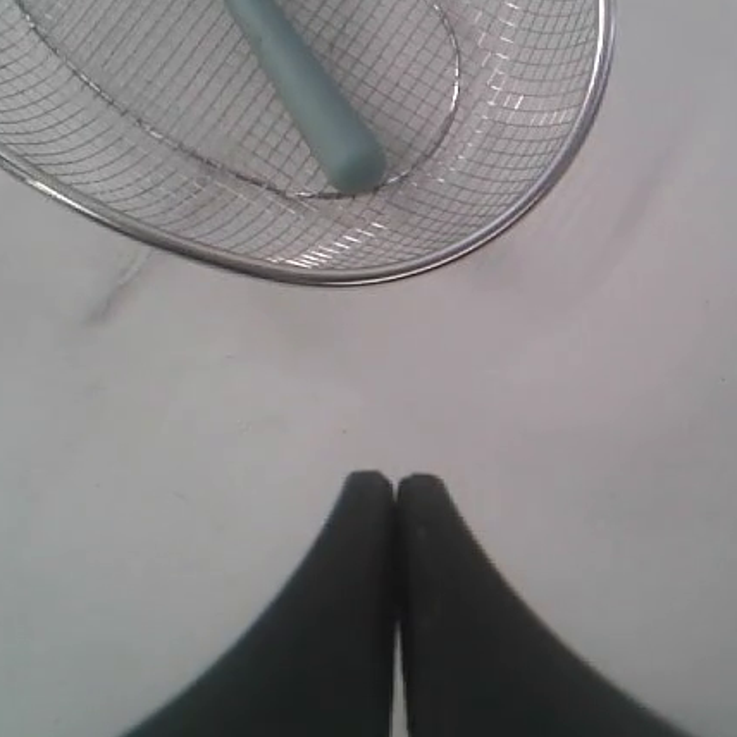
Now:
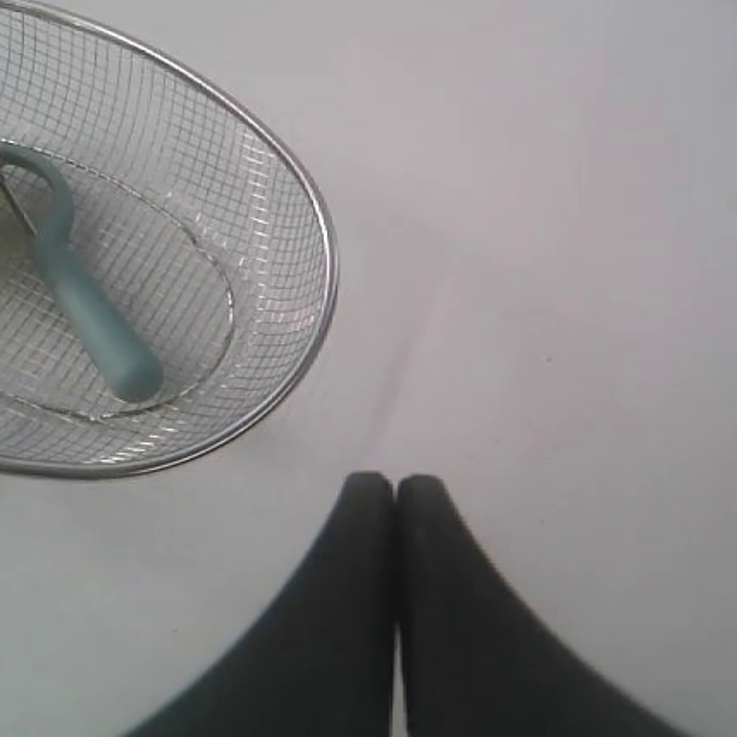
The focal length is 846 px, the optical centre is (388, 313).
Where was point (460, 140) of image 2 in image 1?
out of view
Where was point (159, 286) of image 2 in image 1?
[374, 41]
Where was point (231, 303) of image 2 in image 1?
[458, 74]
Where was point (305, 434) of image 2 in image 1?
[526, 250]
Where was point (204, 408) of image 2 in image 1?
[416, 205]
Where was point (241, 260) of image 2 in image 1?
[477, 18]
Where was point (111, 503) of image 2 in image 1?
[301, 296]
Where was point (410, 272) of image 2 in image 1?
[691, 56]
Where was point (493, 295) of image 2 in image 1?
out of view
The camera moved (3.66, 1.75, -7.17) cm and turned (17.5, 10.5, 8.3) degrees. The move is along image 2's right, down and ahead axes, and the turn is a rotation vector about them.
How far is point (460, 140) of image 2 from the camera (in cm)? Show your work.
Same point in image 1: out of view, so can't triangulate
Depth ~ 50.7 cm
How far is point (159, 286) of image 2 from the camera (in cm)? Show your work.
Same point in image 1: (374, 41)
Lens distortion: small
Without the rotation = (374, 41) rotated by (-17.5, -10.5, -8.3) degrees = (200, 321)
Parallax in x = 200 - 159 = 41 px
Pixels from centre = 200 - 388 = -188 px
Depth = (focal length * move right - pixels from centre * move ahead) / parallax = (846 * 3.66 - (-188) * (-7.17)) / 41 = (3096.36 - 1347.96) / 41 = 1748.4 / 41 = 42.6 cm
